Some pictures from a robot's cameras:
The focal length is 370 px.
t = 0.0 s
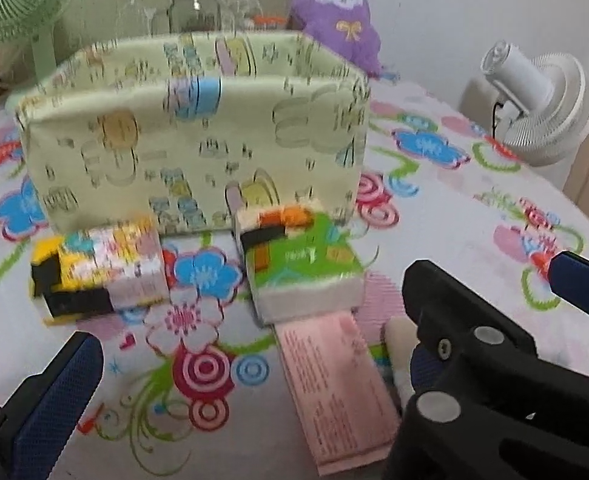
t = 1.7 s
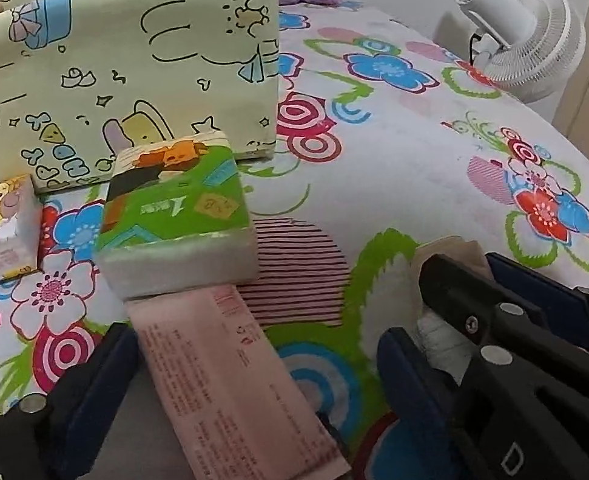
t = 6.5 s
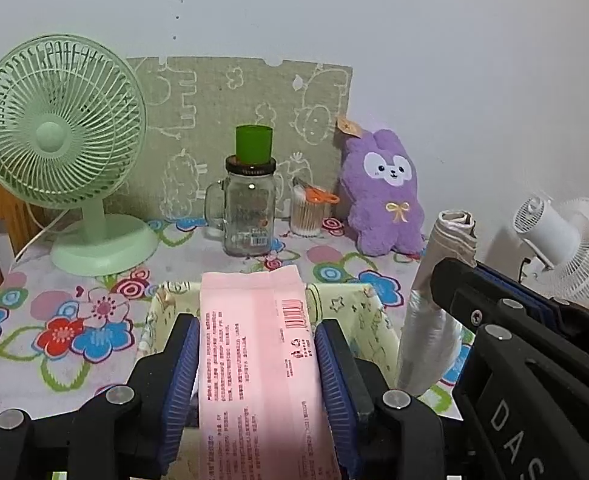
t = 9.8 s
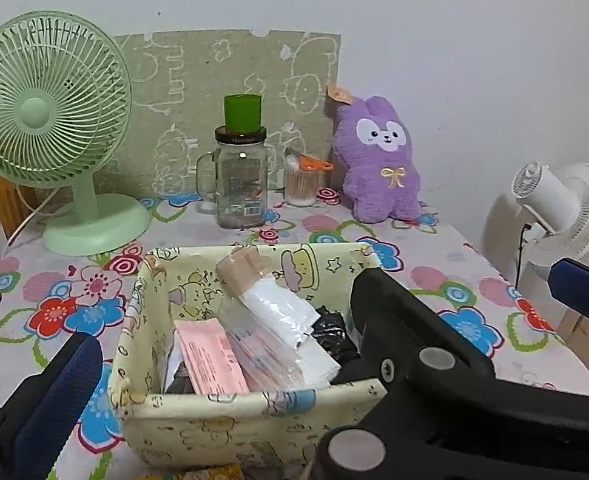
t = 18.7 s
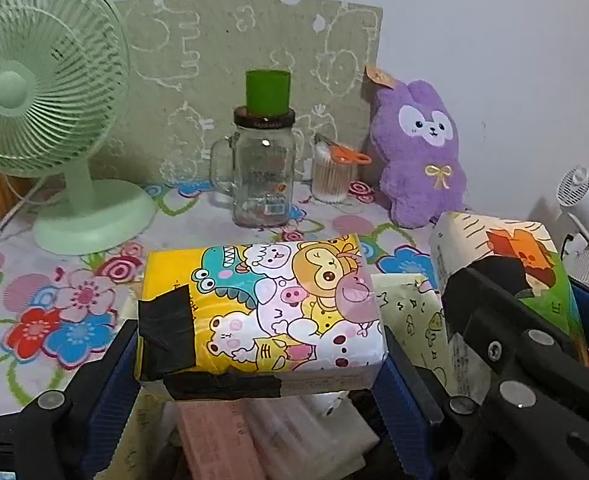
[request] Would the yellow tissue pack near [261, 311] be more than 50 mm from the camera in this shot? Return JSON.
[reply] {"estimate": true}
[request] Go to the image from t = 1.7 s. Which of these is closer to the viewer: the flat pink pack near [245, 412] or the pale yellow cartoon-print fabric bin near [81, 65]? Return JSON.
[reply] {"estimate": "flat pink pack"}
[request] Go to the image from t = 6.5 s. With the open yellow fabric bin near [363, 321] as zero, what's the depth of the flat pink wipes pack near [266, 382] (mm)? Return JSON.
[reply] {"estimate_mm": -226}
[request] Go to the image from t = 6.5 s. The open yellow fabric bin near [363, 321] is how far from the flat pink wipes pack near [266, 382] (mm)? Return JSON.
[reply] {"estimate_mm": 240}
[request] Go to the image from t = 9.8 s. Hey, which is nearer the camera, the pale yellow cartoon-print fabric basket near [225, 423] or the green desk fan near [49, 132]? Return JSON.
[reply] {"estimate": "pale yellow cartoon-print fabric basket"}
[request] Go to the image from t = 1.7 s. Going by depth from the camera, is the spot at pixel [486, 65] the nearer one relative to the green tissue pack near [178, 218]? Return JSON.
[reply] {"estimate": false}
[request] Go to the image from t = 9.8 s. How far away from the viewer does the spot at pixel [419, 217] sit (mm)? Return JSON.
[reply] {"estimate_mm": 610}
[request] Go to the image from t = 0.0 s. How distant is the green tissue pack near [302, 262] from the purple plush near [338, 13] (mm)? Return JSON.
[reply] {"estimate_mm": 498}
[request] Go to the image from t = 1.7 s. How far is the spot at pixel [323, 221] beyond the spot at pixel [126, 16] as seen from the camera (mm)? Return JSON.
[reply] {"estimate_mm": 50}
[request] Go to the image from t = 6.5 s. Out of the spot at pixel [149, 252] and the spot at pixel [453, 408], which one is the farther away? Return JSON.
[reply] {"estimate": "spot at pixel [149, 252]"}
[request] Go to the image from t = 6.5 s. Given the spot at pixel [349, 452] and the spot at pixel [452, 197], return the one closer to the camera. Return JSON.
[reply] {"estimate": "spot at pixel [349, 452]"}
